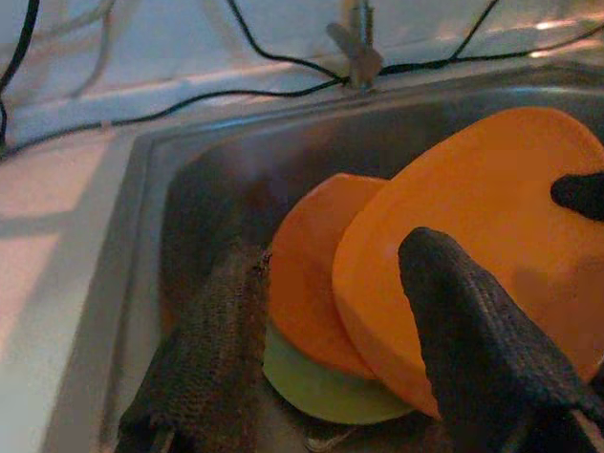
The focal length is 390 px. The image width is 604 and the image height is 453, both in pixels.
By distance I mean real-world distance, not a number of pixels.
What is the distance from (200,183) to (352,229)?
14.2 centimetres

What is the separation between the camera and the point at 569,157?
246 millimetres

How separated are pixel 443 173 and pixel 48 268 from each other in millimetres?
285

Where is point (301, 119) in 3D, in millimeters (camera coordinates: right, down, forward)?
(-1, -110, 399)

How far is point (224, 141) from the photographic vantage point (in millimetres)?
371

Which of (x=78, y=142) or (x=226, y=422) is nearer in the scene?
(x=226, y=422)

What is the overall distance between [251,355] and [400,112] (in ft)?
1.301

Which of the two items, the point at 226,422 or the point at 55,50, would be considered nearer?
the point at 226,422

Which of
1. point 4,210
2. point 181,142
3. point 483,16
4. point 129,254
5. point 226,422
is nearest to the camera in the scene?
point 226,422

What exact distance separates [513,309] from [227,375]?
0.164 ft

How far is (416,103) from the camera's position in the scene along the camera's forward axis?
1.381 ft

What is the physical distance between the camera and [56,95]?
39.7 cm

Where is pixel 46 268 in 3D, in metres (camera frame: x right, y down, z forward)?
(-0.149, 0.024, 0.224)

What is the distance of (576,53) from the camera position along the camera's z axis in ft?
1.698

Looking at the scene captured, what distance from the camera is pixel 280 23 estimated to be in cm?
42.0

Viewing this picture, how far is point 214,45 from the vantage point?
0.416m

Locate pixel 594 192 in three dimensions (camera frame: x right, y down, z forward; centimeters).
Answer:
(16.8, -2.0, 21.7)

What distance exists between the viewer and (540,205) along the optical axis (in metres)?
0.242

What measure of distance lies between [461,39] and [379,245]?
364 millimetres

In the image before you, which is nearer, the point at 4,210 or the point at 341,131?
the point at 4,210

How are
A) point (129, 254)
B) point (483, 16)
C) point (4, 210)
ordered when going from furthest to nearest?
1. point (483, 16)
2. point (4, 210)
3. point (129, 254)

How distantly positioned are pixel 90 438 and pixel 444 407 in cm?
12.3

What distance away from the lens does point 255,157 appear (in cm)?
39.0
